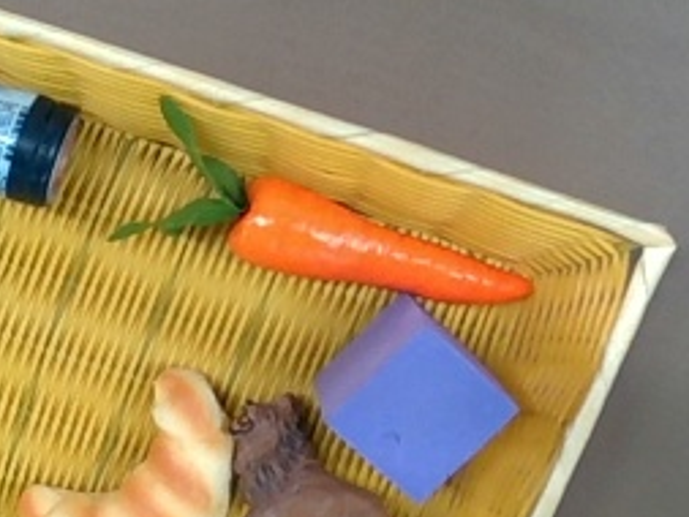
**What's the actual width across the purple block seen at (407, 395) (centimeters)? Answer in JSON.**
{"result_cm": 7.5}

